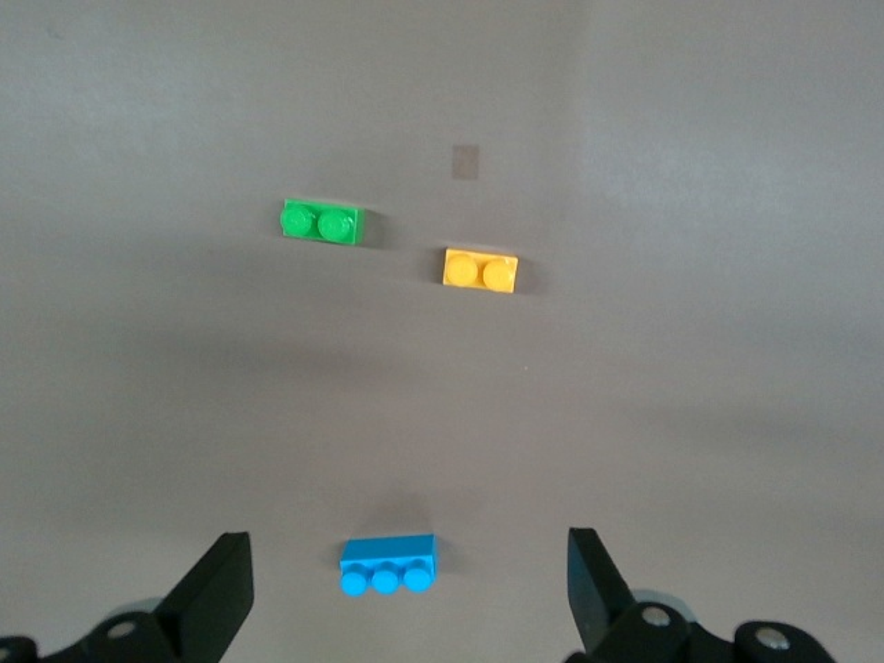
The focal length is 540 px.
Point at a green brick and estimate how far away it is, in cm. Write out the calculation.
Position in the image: (305, 220)
Edges: (280, 217), (363, 227)
Size in pixels = √((363 − 280)² + (227 − 217)²) = 84 px
Physical size ≈ 6.9 cm
Depth = focal length × physical size / size in pixels = 540 × 6.9 / 84 = 44.4 cm
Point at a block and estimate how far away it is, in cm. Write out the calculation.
Position in the image: (388, 562)
Edges: (340, 568), (435, 562)
Size in pixels = √((435 − 340)² + (568 − 562)²) = 95 px
Physical size ≈ 9.5 cm
Depth = focal length × physical size / size in pixels = 540 × 9.5 / 95 = 54.0 cm
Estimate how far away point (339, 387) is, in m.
0.532
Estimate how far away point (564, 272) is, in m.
0.500
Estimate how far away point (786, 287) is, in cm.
49.6
